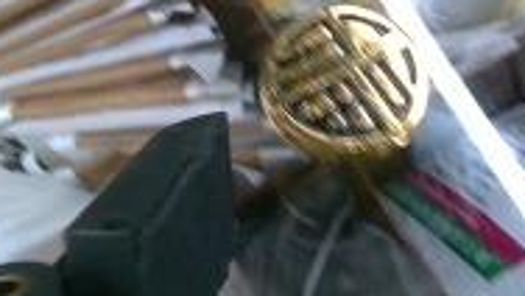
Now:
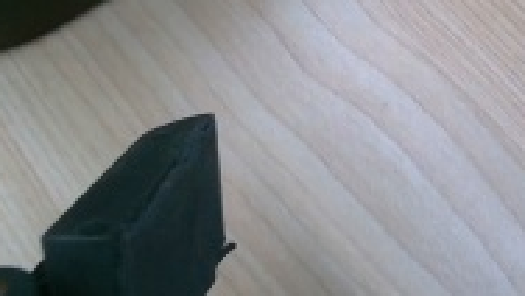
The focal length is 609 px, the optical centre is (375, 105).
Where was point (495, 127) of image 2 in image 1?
out of view
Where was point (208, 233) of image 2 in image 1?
on the gripper
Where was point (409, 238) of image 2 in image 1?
out of view
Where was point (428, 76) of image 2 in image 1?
out of view
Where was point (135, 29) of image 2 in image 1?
out of view
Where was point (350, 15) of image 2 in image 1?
out of view
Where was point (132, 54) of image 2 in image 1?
out of view
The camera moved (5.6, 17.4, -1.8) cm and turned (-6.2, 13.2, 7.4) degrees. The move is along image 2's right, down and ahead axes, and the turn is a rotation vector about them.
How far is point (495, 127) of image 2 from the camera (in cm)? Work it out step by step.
Match in image 1: out of view, so can't triangulate
Estimated depth ≈ 17.7 cm
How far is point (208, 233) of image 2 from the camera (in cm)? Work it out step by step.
Match in image 1: it moves with the camera, so can't triangulate
Estimated depth ≈ 8.8 cm
